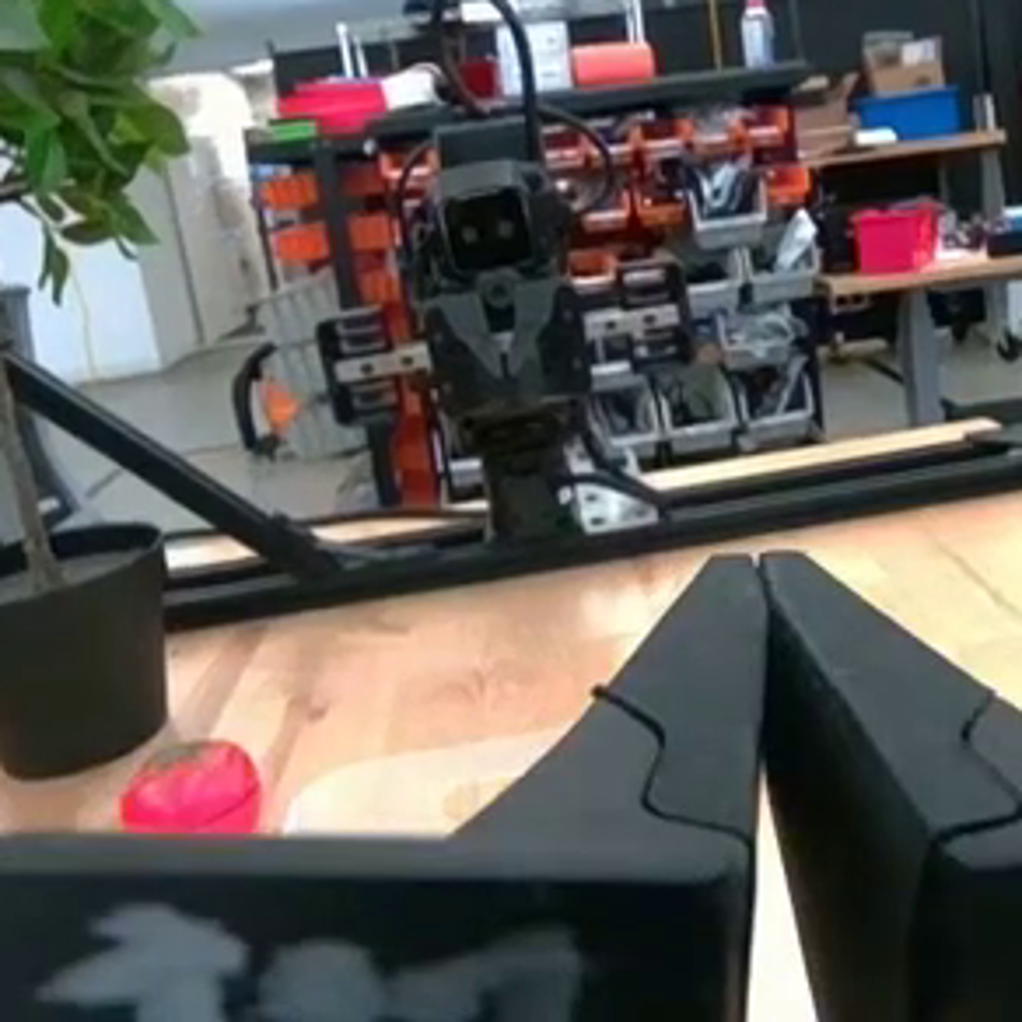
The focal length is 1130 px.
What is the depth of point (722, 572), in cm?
9.9
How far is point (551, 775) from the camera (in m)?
0.064
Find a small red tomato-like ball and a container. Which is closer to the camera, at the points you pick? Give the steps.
Small red tomato-like ball: at (197, 789), depth ~ 44.8 cm
Container: at (922, 113), depth ~ 379.8 cm
Compare the depths: 44.8 < 379.8
Answer: small red tomato-like ball
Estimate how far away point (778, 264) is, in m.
2.275
